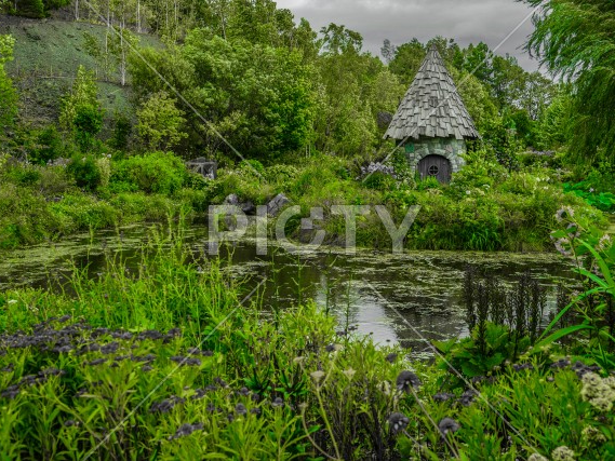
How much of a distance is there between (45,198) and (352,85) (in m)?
20.5

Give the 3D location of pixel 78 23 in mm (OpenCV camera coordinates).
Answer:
(-19185, -17386, 43363)

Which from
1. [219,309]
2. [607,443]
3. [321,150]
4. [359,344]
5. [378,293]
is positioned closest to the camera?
[607,443]

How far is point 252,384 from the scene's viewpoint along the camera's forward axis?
2.55 meters

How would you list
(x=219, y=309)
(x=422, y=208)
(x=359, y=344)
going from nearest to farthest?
1. (x=359, y=344)
2. (x=219, y=309)
3. (x=422, y=208)

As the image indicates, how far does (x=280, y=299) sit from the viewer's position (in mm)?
6607

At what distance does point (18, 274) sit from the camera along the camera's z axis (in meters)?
7.80

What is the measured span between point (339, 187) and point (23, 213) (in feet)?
23.6

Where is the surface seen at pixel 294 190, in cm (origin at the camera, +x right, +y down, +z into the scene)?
(-37, -114, 1468)

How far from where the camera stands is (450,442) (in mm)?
1915

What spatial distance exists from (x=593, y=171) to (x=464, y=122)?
576 centimetres

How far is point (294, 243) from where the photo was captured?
1129 cm

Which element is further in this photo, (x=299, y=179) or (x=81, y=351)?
(x=299, y=179)

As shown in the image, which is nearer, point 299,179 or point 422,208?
point 422,208

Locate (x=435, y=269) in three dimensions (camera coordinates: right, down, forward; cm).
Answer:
(209, 64, 839)

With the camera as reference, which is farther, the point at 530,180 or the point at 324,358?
the point at 530,180

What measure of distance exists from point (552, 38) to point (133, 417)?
540 inches

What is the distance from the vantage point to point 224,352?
3.39m

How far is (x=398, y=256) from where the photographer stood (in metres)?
9.53

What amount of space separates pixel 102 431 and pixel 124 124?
84.0ft

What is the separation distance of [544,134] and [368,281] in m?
26.3

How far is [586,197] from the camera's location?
1507 cm

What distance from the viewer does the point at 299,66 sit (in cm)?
2801
